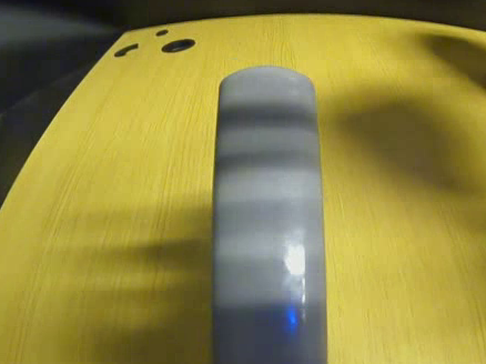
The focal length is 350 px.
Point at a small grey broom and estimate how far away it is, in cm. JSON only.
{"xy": [270, 251], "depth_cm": 10.2}
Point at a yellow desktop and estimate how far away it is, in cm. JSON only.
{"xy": [95, 273], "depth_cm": 22.7}
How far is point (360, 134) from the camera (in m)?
0.292
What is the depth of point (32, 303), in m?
0.215
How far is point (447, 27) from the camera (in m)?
0.452
